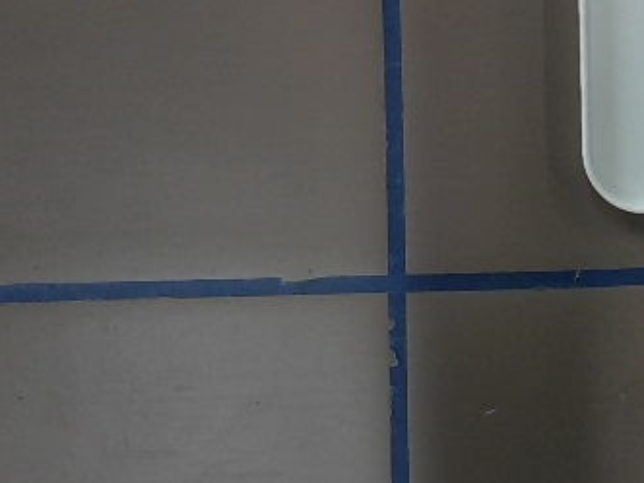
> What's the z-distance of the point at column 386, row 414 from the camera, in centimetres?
Estimated at 50.5 centimetres.
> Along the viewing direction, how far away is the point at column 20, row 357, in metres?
That's 0.518 metres.
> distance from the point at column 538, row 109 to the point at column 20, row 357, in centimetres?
Roughly 31.7 centimetres.
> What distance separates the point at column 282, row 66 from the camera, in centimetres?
Around 49.7 centimetres.
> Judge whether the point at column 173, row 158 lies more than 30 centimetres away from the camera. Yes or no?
Yes.
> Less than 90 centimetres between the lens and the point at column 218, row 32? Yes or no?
Yes.
